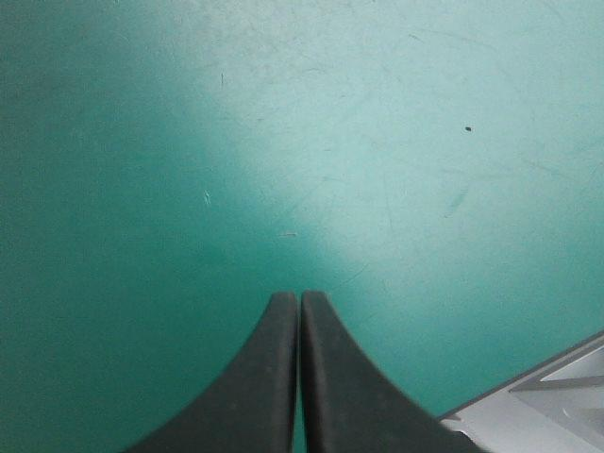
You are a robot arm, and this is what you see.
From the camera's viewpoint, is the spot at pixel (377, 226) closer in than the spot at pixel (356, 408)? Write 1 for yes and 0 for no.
0

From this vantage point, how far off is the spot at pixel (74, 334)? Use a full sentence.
Along the camera's viewing axis, the spot at pixel (74, 334) is 0.255 m out.

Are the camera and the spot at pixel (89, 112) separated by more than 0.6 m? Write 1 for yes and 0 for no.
0

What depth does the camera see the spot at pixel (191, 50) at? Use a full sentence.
The spot at pixel (191, 50) appears at a camera distance of 0.263 m.

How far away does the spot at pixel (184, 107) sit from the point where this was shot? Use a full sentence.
The depth at the spot at pixel (184, 107) is 0.260 m.

